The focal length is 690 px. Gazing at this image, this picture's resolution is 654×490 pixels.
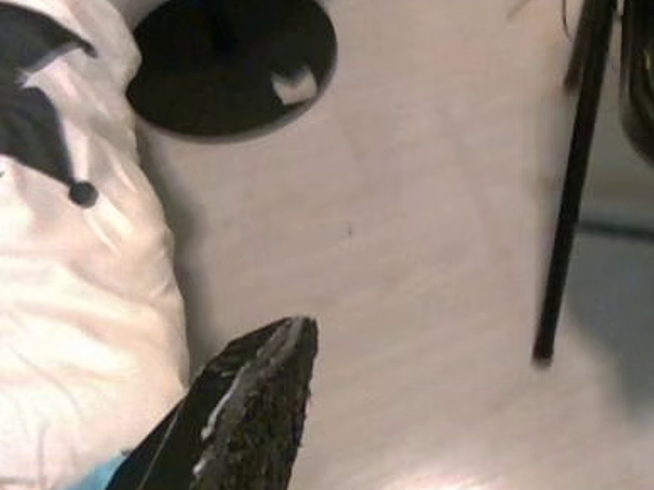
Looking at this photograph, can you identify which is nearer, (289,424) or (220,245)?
(289,424)

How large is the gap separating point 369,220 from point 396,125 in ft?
0.499

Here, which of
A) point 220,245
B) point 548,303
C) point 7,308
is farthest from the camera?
point 220,245

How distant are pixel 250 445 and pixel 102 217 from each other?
18.11 inches

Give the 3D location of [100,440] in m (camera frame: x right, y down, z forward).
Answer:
(-0.133, 0.116, 0.433)

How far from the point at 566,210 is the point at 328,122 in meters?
0.431

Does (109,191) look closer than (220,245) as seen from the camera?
Yes

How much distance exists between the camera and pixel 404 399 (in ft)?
2.819

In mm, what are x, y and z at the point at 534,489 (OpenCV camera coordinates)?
(246, 290, 802)

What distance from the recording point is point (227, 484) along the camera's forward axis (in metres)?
0.078

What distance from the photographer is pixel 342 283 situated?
92.0cm

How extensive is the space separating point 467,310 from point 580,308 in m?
0.145

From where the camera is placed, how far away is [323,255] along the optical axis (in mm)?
942

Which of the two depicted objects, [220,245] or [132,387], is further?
[220,245]

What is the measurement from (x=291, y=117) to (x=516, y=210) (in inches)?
14.50

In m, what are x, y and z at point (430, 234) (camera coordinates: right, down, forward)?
(0.137, -0.014, 0.909)

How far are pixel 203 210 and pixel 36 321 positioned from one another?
0.603 metres

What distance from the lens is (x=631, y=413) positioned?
80.6 cm

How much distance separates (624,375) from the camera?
0.820 meters

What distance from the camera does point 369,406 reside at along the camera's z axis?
2.845 ft

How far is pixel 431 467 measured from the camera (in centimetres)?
83.3

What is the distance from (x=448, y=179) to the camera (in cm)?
92.9

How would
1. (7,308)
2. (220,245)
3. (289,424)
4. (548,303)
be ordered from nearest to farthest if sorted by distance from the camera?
1. (289,424)
2. (7,308)
3. (548,303)
4. (220,245)
